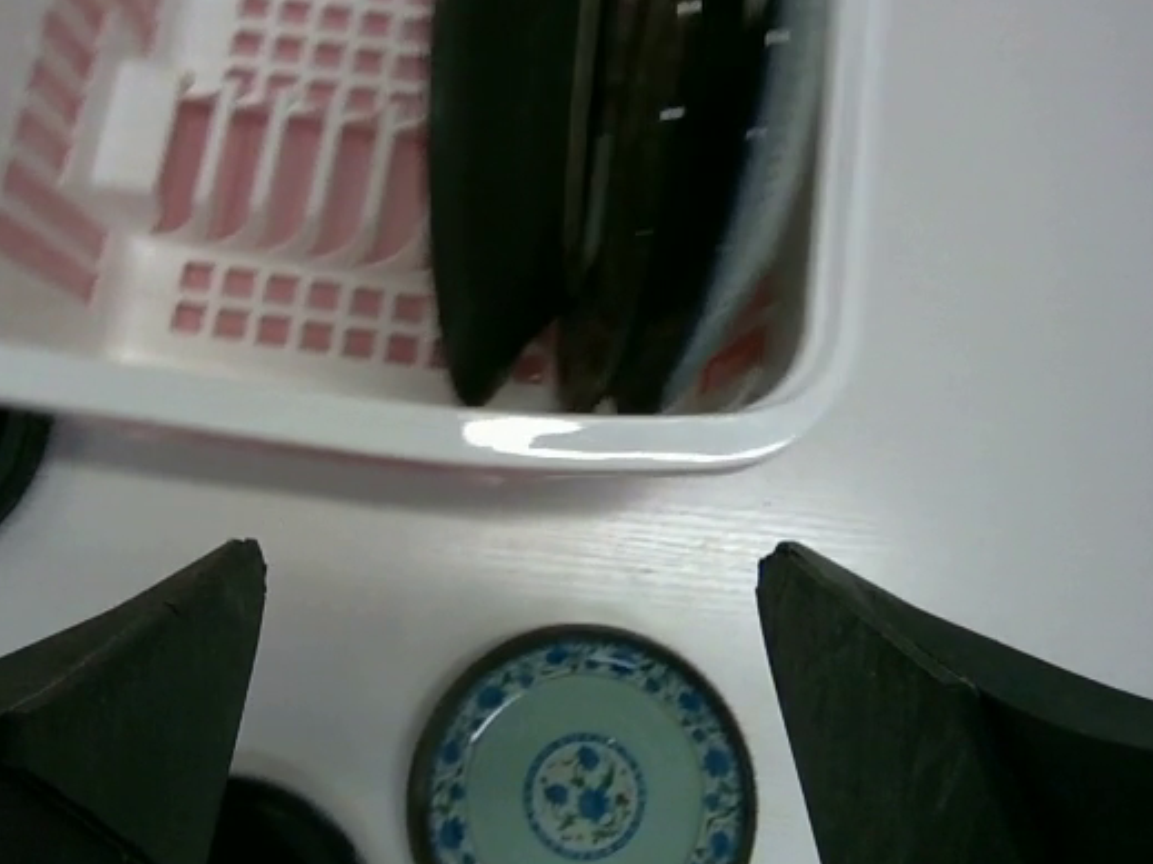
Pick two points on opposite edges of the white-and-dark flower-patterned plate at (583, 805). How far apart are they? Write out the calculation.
Real span ≈ 15.1 cm
Edges: (409, 790), (754, 790)
Span in the image = 754 - 409 = 345 px
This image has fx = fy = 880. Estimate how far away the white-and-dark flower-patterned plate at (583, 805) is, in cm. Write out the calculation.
Distance = focal length · real span / span in the image = 880 · 15.1 / 345 = 38.5 cm
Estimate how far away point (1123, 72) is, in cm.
45.7
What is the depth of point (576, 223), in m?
0.266
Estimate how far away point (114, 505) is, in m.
0.399
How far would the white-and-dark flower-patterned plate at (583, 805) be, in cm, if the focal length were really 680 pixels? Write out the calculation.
Distance = focal length · real span / span in the image = 680 · 15.1 / 345 = 29.8 cm
